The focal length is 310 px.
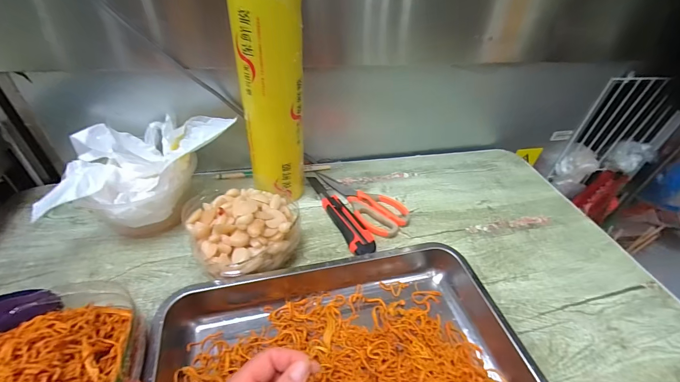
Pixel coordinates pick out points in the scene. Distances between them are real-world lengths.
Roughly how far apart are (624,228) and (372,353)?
6.920 ft

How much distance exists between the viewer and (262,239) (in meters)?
0.401

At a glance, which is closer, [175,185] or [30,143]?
[175,185]

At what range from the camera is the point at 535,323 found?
16.57 inches

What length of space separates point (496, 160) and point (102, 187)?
2.407 ft

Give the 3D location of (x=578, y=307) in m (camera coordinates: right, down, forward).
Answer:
(0.339, 0.166, 0.444)

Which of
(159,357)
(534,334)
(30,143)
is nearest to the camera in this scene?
(159,357)

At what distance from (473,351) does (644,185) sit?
54.11 inches

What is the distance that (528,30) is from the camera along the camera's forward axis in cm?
146.9

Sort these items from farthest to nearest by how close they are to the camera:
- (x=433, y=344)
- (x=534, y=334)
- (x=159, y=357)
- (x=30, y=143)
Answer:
1. (x=30, y=143)
2. (x=534, y=334)
3. (x=433, y=344)
4. (x=159, y=357)

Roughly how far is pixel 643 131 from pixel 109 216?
1243 millimetres

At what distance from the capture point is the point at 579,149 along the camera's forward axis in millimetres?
853

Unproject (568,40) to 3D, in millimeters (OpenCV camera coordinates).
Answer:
(1069, -706, 1466)

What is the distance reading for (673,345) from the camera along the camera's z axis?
1.353 ft

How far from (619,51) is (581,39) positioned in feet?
0.547

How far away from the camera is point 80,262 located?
43.0 centimetres

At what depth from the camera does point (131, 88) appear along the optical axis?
550 millimetres

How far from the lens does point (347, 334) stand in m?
0.379

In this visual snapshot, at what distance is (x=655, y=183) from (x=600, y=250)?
3.602 ft

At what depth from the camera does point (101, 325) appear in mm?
297

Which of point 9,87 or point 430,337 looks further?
point 9,87

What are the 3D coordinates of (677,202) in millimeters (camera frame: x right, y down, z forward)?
(1365, 47, 1263)

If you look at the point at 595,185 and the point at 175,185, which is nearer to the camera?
the point at 175,185
